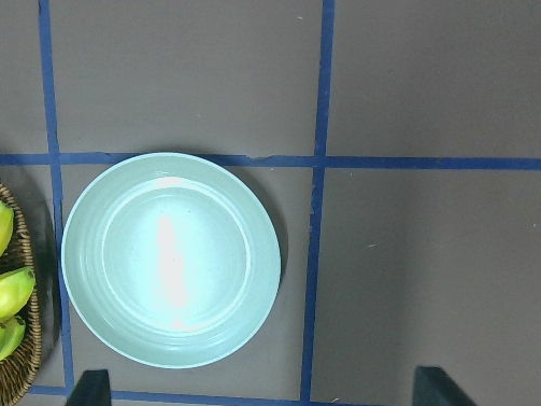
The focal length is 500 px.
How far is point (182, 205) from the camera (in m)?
0.45
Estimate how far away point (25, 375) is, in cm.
47.8
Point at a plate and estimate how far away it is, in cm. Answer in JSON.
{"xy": [171, 253], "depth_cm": 46.4}
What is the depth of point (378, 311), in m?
0.47
